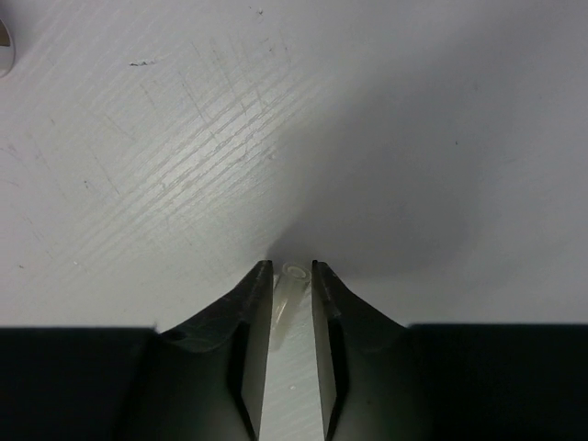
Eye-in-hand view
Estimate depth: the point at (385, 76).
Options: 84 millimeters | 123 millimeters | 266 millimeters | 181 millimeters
123 millimeters
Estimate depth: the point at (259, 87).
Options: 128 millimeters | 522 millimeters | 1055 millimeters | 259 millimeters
128 millimeters
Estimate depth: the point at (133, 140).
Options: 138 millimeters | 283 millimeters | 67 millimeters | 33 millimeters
138 millimeters
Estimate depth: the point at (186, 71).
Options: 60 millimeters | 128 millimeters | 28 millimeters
128 millimeters
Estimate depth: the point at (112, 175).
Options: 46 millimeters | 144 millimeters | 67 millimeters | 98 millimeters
144 millimeters
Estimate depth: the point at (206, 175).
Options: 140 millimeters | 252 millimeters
140 millimeters
